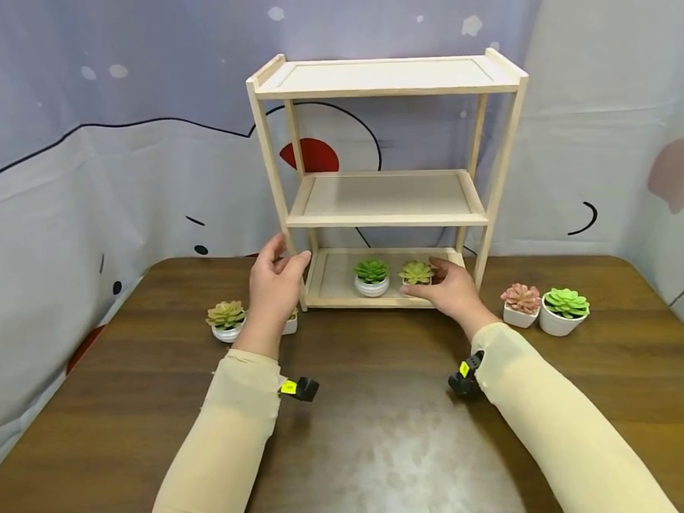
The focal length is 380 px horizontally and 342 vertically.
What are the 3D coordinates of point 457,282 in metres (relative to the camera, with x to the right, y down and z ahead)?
(0.177, 0.044, 0.578)

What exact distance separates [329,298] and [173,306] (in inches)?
11.47

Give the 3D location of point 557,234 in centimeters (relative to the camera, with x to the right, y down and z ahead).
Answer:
(43.7, -4.9, 75.3)

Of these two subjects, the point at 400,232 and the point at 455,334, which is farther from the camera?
the point at 400,232

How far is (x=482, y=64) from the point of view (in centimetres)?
48.6

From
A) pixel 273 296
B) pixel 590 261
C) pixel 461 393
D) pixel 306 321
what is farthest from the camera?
pixel 590 261

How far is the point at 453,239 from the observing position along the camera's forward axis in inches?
30.51

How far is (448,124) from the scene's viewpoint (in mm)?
627

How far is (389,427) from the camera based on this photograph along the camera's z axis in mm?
513

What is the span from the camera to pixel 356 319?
2.228 ft

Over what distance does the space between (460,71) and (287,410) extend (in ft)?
1.796

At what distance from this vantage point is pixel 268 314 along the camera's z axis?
1.536ft

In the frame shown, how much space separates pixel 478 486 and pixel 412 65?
1.967 ft

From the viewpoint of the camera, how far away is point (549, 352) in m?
0.591

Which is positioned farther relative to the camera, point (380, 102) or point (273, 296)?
point (380, 102)

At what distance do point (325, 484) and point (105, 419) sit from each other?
333 millimetres

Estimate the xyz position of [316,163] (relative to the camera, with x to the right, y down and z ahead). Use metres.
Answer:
(-0.046, -0.183, 0.680)

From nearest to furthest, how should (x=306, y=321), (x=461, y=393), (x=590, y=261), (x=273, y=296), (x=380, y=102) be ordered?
(x=273, y=296) < (x=461, y=393) < (x=380, y=102) < (x=306, y=321) < (x=590, y=261)

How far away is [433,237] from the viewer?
785 millimetres

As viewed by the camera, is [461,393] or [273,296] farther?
[461,393]

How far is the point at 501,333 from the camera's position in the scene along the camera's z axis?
48.6 cm

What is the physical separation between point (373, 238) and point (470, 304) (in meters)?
0.303

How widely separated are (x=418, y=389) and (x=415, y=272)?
213 millimetres
